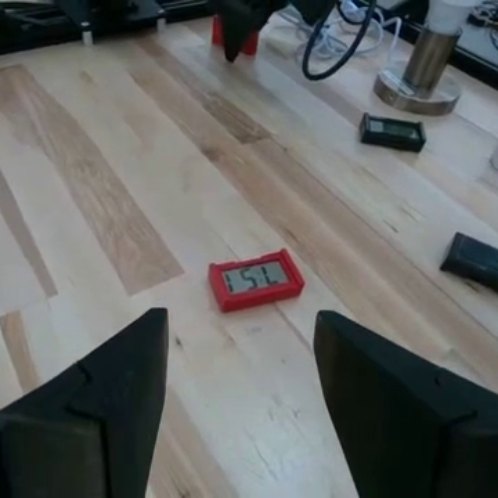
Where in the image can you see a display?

(257,281)

